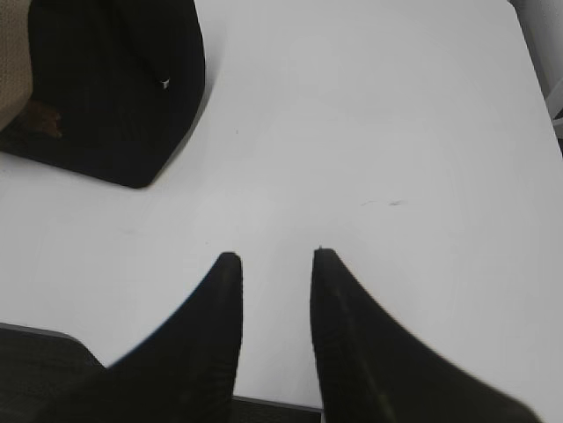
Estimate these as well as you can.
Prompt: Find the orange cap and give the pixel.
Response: Not in this picture

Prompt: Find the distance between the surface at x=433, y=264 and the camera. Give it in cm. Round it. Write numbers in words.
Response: Thirty-eight centimetres

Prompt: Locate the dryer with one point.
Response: Not in frame

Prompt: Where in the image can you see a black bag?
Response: x=115, y=88

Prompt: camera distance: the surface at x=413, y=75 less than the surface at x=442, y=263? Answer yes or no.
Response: No

